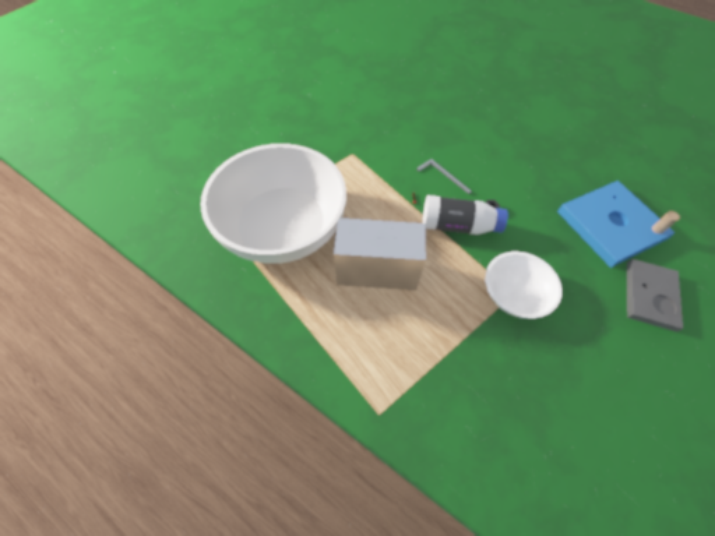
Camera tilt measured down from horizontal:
59 degrees
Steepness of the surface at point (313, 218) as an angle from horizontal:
0 degrees
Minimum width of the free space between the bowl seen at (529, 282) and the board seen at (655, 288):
8.8 cm
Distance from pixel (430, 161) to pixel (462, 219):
13.9 cm
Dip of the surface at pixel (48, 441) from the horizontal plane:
0 degrees
